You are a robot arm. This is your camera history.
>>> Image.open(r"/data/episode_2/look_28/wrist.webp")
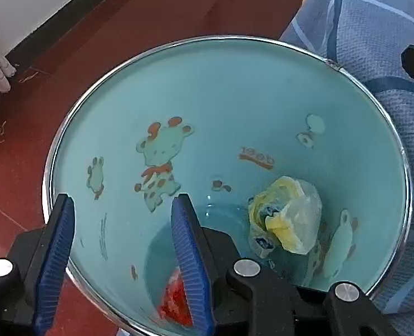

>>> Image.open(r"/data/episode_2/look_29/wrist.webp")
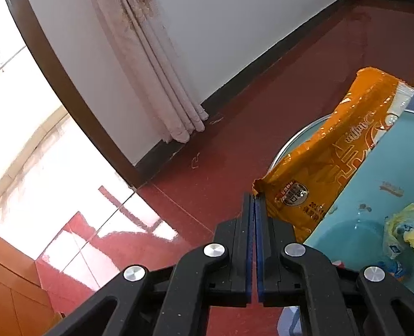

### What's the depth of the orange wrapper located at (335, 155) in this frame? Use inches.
~5 in.

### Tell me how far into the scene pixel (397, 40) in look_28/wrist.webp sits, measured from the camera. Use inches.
~9 in.

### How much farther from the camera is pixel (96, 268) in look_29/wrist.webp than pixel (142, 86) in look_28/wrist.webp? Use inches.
30 in.

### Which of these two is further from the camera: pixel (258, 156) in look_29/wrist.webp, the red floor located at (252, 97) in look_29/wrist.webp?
The red floor located at (252, 97) in look_29/wrist.webp.

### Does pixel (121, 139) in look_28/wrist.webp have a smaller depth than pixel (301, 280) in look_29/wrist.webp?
No.

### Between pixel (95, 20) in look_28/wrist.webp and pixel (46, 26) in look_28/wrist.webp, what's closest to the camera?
Pixel (46, 26) in look_28/wrist.webp.

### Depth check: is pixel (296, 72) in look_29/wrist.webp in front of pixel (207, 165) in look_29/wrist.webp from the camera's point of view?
No.

